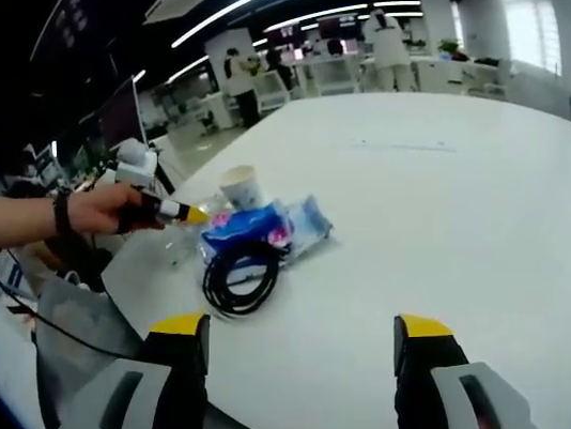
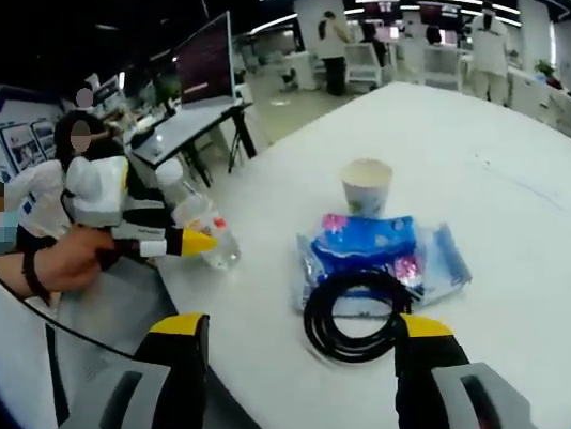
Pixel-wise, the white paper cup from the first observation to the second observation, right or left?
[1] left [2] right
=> 2
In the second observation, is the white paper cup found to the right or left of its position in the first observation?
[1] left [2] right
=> 2
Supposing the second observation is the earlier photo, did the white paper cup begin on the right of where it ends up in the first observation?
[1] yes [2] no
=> 1
